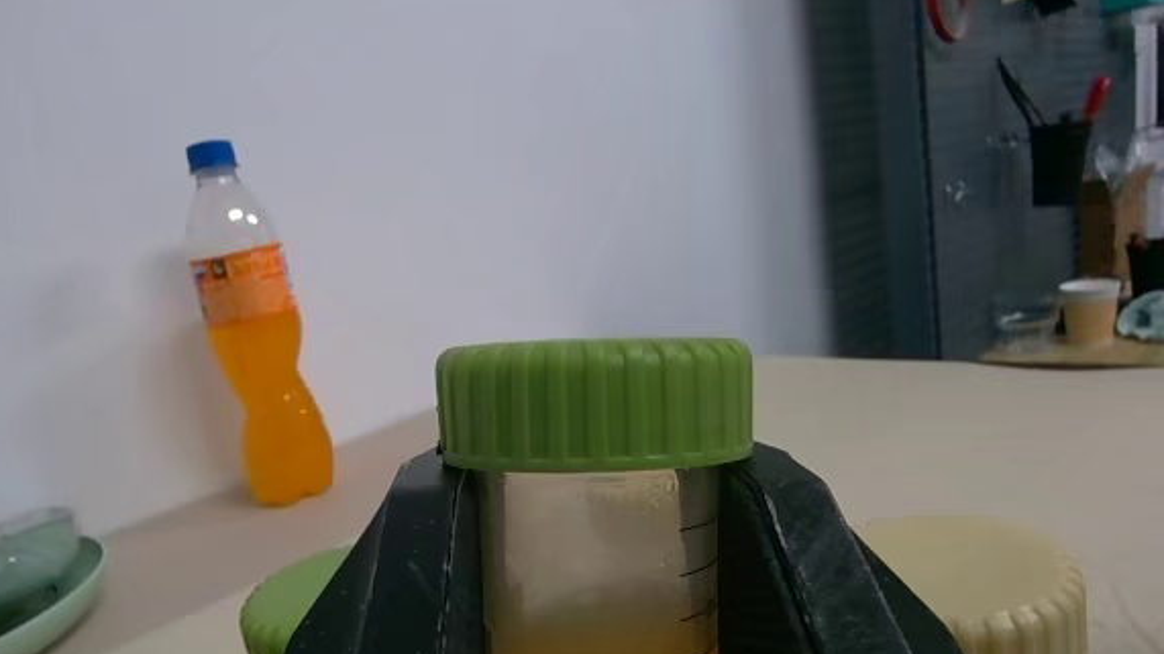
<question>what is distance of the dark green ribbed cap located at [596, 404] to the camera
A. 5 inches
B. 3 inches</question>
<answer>B.</answer>
